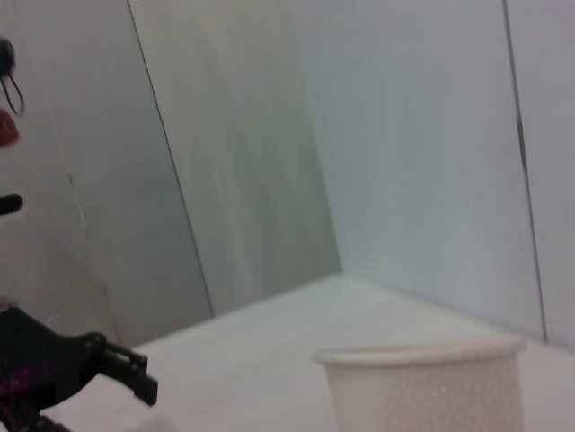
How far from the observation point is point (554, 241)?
0.52m

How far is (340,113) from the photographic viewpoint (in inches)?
30.76

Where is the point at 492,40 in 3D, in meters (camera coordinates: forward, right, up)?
(0.517, 0.187, 0.167)

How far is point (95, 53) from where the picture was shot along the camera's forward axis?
146.8 centimetres

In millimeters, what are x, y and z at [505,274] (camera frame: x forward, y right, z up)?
(586, 226, -61)

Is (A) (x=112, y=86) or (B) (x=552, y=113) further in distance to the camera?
(A) (x=112, y=86)

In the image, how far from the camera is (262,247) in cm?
151.6

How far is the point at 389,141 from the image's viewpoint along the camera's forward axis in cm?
69.5

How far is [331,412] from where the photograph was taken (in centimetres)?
53.3

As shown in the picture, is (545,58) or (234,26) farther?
(234,26)

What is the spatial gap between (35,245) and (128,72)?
69.9 centimetres

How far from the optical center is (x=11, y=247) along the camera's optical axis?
1763 millimetres

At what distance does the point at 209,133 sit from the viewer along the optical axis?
4.858 feet

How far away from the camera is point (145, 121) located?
1.55m

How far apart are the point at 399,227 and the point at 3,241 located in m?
1.47

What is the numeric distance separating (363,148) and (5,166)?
1.26 meters

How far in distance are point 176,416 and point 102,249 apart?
140.5 centimetres

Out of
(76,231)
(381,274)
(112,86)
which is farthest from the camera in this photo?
(76,231)

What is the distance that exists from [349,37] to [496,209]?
30.5 centimetres

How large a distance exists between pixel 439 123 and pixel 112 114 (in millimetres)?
1151

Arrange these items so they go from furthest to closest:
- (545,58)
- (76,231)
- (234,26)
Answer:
(76,231) → (234,26) → (545,58)

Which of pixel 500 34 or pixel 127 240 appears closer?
pixel 500 34

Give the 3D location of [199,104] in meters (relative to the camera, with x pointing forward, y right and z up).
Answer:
(1.476, -0.256, 0.306)
